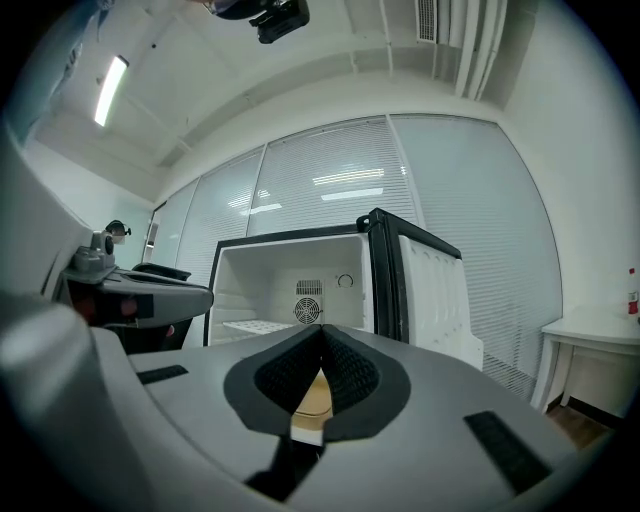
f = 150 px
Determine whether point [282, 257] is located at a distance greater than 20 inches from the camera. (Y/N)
N.
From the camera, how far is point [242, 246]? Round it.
36 centimetres.
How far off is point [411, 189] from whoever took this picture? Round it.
73 centimetres.
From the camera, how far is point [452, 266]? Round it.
34 centimetres.
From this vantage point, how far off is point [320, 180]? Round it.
93 centimetres.
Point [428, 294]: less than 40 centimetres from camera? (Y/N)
Y.
